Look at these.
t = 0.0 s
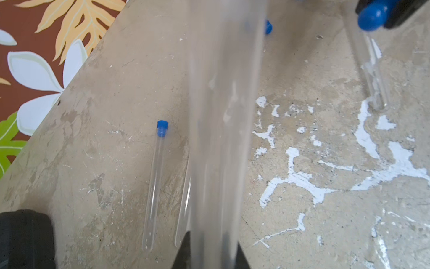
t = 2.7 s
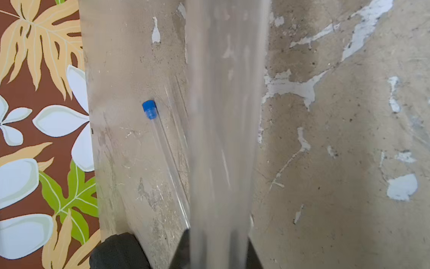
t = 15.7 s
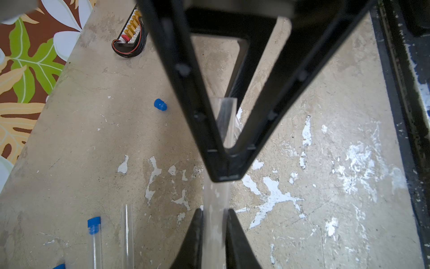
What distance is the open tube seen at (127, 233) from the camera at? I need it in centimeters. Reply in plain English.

Along the camera's viewing axis, the open tube seen at (127, 233) is 22.5 cm out.

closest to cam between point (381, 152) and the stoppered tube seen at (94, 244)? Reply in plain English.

Looking at point (381, 152) and the stoppered tube seen at (94, 244), the camera sits closer to point (381, 152).

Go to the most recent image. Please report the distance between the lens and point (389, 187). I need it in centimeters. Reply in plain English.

The range from the camera to point (389, 187) is 16.1 cm.

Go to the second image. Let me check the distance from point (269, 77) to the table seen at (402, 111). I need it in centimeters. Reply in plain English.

Taking depth into account, point (269, 77) and the table seen at (402, 111) are 8.6 cm apart.

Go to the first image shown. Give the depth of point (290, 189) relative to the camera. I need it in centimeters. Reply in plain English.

The distance from the camera to point (290, 189) is 21.7 cm.

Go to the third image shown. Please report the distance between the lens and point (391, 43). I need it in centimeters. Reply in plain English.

Point (391, 43) is at a depth of 22.2 cm.

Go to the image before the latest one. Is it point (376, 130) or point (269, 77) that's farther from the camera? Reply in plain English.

When point (376, 130) and point (269, 77) are compared by camera distance, the farther is point (269, 77).

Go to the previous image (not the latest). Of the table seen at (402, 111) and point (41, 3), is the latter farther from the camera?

yes

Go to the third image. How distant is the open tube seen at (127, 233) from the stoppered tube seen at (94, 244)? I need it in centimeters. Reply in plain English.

The 3D distance between the stoppered tube seen at (94, 244) and the open tube seen at (127, 233) comes to 6.3 cm.

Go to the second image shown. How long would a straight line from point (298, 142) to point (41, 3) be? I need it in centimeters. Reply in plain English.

From point (298, 142) to point (41, 3) it is 57.4 cm.

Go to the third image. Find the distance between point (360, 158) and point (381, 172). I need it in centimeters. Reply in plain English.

A straight line from point (360, 158) to point (381, 172) would be 2.2 cm long.

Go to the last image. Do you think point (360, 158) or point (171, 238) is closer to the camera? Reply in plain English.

When point (360, 158) and point (171, 238) are compared by distance to the camera, the closer is point (360, 158).

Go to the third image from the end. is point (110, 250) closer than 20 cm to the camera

no

